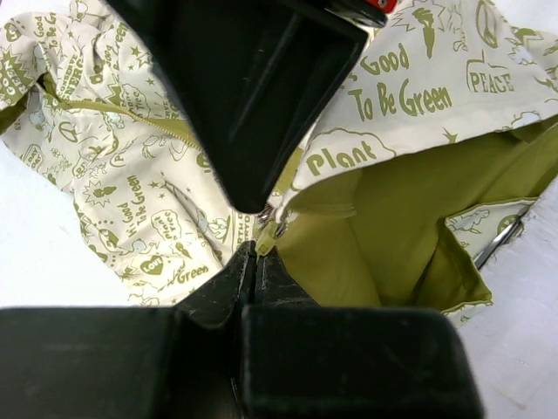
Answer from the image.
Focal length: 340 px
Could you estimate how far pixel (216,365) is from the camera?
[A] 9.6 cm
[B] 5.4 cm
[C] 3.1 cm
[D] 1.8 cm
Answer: [B] 5.4 cm
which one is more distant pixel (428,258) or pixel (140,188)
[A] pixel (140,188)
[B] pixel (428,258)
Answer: [A] pixel (140,188)
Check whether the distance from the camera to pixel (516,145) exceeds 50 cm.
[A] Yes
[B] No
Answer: [B] No
